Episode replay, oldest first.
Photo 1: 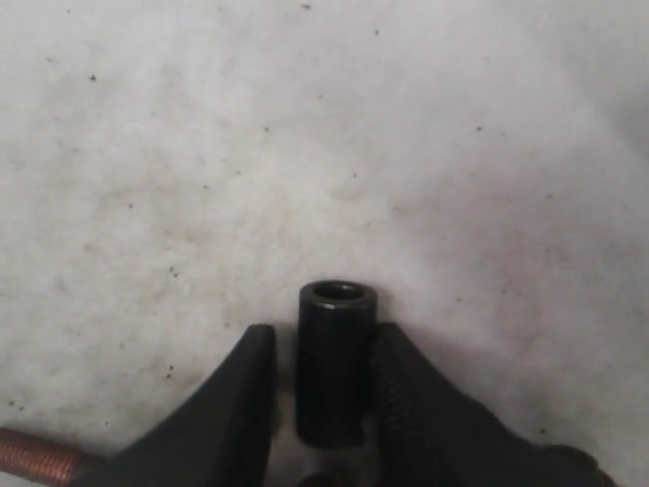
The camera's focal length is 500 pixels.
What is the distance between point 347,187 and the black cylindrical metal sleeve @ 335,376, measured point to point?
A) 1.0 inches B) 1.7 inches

B) 1.7 inches

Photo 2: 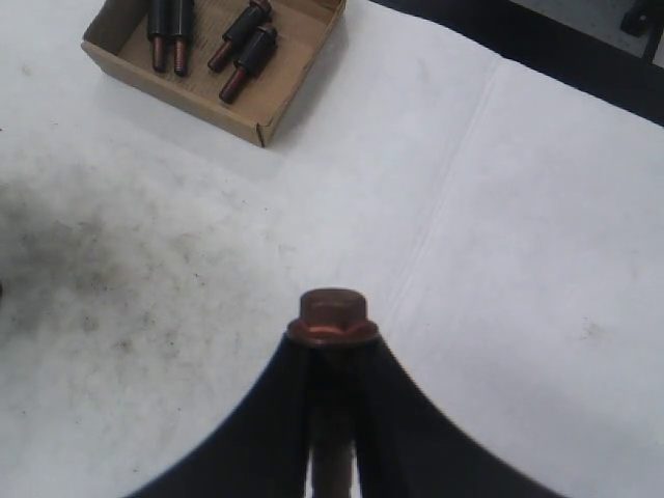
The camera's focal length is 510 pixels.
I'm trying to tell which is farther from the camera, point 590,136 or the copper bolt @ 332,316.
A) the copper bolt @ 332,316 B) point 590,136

B) point 590,136

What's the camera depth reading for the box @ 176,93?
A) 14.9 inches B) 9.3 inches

A) 14.9 inches

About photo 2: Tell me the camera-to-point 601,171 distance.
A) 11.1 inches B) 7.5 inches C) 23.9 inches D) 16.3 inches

D) 16.3 inches

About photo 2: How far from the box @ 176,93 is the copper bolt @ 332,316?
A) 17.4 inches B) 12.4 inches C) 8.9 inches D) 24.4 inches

B) 12.4 inches

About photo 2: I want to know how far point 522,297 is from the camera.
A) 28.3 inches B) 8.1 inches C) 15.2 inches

C) 15.2 inches

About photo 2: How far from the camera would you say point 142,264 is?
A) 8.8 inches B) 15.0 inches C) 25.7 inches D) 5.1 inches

B) 15.0 inches

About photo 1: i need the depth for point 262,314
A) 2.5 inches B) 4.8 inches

B) 4.8 inches

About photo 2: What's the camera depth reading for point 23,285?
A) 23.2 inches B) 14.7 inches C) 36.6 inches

B) 14.7 inches

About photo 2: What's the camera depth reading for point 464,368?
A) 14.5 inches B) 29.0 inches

A) 14.5 inches

